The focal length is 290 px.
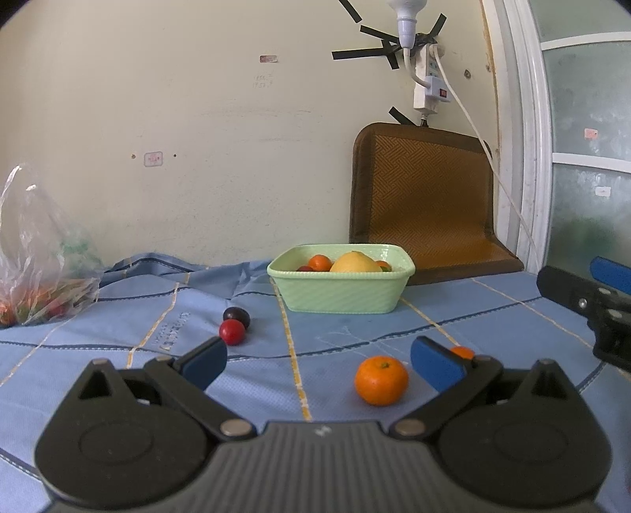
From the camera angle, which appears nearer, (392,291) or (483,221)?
(392,291)

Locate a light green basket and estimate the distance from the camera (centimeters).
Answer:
(341,294), 32.1 centimeters

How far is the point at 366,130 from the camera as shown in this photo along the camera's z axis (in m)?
0.469

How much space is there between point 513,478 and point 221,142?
51.0 centimetres

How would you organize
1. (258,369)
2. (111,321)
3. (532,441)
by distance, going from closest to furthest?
(532,441) < (258,369) < (111,321)

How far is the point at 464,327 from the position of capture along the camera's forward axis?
28.9 centimetres

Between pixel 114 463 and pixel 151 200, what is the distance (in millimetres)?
484

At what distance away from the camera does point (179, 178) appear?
1.406 ft

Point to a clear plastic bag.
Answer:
(36,257)

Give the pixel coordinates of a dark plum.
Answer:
(237,316)

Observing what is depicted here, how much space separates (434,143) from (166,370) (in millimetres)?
578

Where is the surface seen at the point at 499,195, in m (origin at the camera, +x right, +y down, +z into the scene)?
(0.439, -0.187, 0.619)

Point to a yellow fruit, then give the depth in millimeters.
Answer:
(355, 263), 329 millimeters

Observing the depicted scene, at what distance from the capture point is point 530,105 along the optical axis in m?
0.481

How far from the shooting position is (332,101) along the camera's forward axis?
460 mm

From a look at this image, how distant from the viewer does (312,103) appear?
45.1 centimetres

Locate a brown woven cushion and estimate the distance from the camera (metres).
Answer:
(426,201), 0.543 metres

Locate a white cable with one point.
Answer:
[495,173]

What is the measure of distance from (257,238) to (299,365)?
30.9 cm

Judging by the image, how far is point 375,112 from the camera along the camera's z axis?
486 mm

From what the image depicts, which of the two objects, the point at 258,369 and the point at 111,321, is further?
the point at 111,321

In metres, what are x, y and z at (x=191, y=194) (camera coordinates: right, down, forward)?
(-0.218, -0.127, 0.443)

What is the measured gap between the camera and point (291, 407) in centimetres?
18.7
